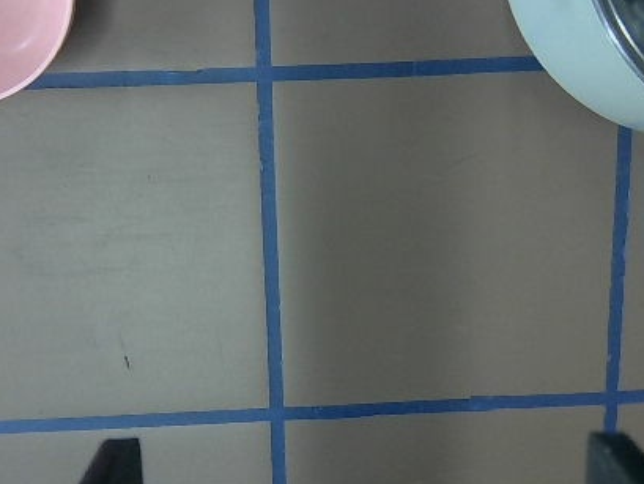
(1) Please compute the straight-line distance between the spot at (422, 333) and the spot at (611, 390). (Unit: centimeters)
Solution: approximately 14.3 centimeters
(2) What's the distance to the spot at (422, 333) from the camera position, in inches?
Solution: approximately 20.3 inches
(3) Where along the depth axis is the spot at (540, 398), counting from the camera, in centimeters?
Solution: approximately 53.3 centimeters
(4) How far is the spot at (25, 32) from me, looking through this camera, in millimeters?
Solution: approximately 449 millimeters
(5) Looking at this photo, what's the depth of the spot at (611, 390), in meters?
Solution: approximately 0.534 meters
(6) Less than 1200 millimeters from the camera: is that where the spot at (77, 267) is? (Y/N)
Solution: Y
